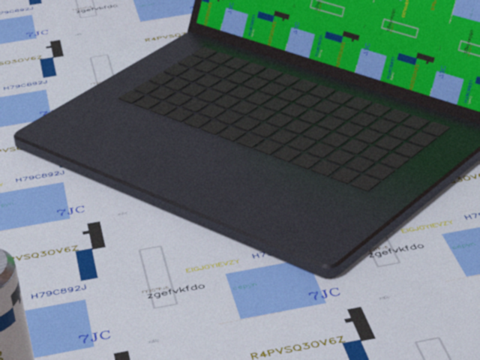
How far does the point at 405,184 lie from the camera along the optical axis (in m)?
1.068

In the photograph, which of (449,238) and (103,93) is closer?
(449,238)

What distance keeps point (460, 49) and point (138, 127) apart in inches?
10.64

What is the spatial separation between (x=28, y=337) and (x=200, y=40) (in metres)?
0.519

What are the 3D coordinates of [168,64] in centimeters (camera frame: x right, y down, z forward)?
(-6.4, -10.3, 126.2)

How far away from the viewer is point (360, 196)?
3.474 ft

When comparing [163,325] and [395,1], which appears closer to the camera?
[163,325]

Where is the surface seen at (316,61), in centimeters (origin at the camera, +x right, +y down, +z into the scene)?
(6.6, -10.3, 122.8)

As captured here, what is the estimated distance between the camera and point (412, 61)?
1170 mm

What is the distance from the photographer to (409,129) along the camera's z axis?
1.133m

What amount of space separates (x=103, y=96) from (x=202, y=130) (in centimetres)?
11.0

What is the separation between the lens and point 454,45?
114.7cm

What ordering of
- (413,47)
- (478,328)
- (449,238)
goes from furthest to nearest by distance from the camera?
(413,47), (449,238), (478,328)

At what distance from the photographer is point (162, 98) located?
120.7cm

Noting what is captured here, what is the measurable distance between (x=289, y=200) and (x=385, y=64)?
0.187m

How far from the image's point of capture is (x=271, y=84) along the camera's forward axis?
47.78 inches

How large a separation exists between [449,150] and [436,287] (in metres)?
0.162

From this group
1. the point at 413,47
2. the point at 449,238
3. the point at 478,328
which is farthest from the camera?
the point at 413,47

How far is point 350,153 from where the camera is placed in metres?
1.111

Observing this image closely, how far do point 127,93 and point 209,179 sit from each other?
16.3 cm

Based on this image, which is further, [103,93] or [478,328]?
[103,93]

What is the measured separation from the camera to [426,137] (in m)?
1.120

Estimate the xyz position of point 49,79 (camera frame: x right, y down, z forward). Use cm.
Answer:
(-17.2, -9.1, 128.1)
